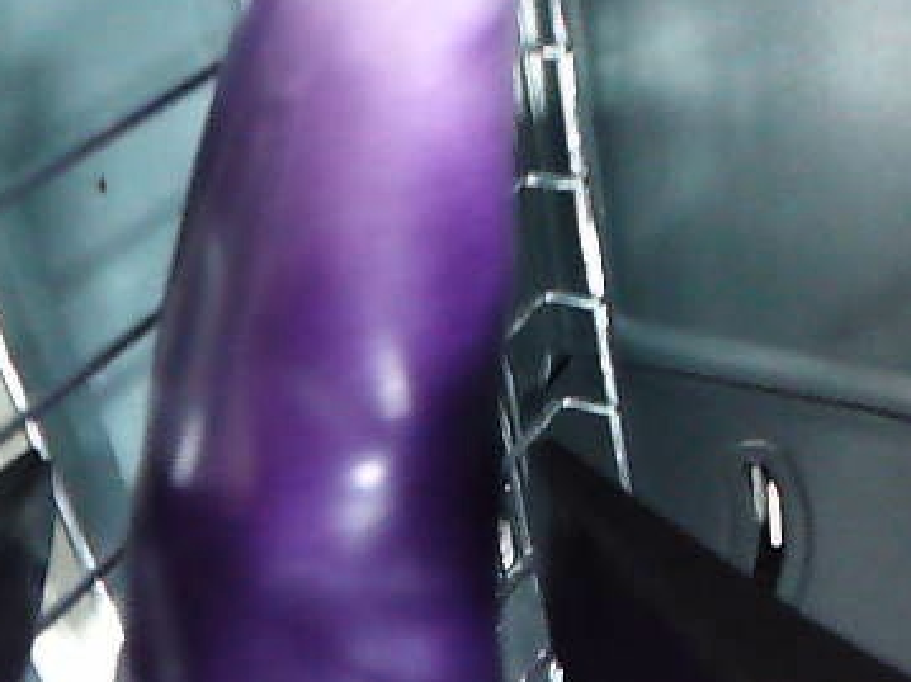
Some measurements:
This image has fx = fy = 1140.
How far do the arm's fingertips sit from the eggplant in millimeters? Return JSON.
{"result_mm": 32}
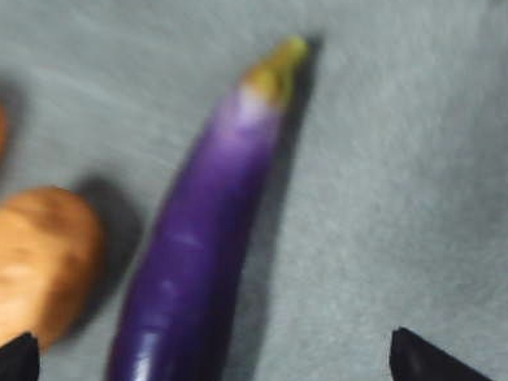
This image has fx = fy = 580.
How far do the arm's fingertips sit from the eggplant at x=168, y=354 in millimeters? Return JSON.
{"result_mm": 103}
